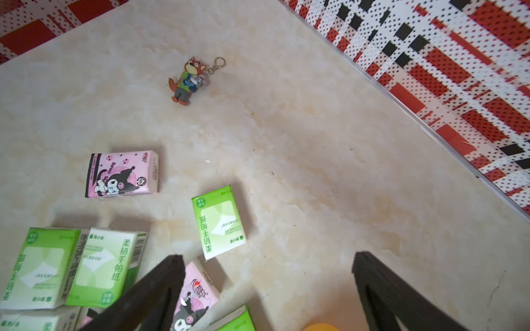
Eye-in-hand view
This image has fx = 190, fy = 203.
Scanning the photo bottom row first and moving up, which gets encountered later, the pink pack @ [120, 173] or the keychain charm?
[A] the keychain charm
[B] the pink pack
[A]
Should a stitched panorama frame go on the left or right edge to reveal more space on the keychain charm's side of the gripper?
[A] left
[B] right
[A]
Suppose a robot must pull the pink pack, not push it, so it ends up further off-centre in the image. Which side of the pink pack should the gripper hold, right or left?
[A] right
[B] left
[B]
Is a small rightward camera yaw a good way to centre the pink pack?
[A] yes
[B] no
[B]
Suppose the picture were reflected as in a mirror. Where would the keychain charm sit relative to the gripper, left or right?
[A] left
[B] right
[B]
